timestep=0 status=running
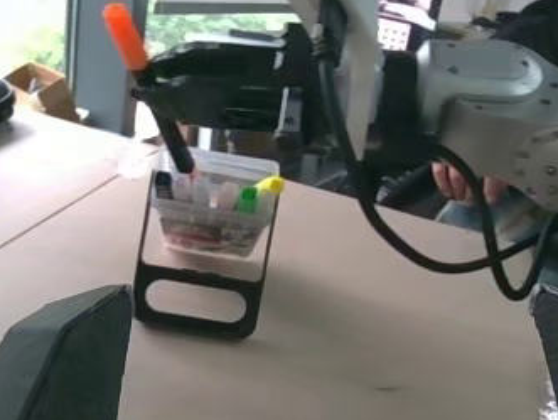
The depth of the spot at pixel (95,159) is 63.3cm.
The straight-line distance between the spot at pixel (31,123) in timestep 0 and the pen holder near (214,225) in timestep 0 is 38.1cm.
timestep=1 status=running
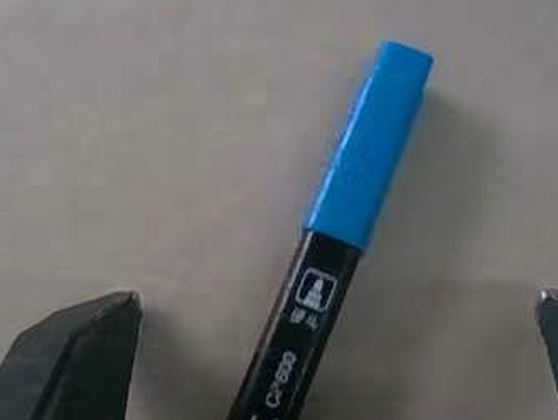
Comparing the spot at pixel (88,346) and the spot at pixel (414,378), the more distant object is the spot at pixel (414,378).
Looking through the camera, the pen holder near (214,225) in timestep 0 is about 38.8cm away.
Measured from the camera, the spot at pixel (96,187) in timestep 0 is 57.3cm away.
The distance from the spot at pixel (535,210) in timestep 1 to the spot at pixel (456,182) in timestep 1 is 1.3cm.
